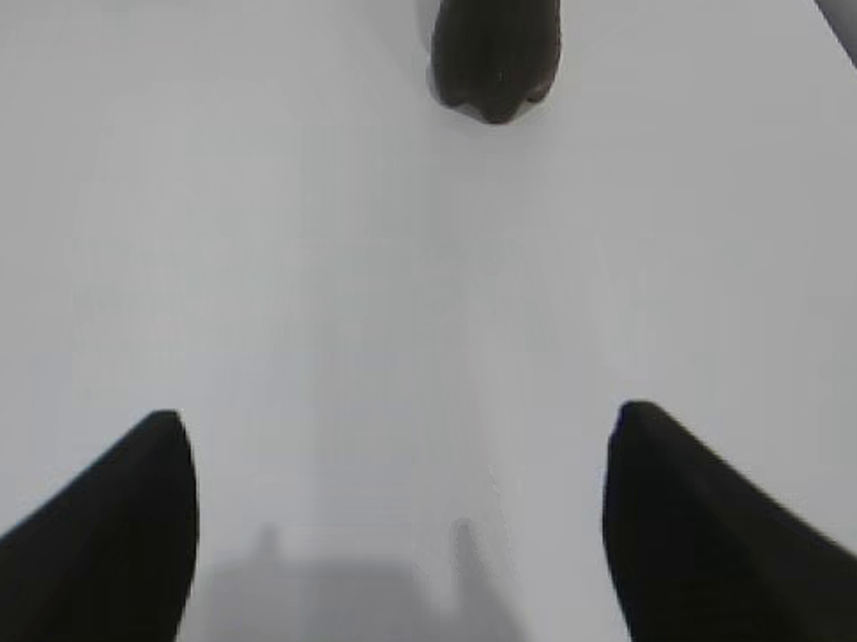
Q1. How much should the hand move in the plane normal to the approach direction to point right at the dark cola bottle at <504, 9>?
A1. 45 mm to the right; 31 mm up

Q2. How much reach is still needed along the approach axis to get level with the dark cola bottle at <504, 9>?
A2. 271 mm

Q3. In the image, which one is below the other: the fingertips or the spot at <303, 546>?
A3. the spot at <303, 546>

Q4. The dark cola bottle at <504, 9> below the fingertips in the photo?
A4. no

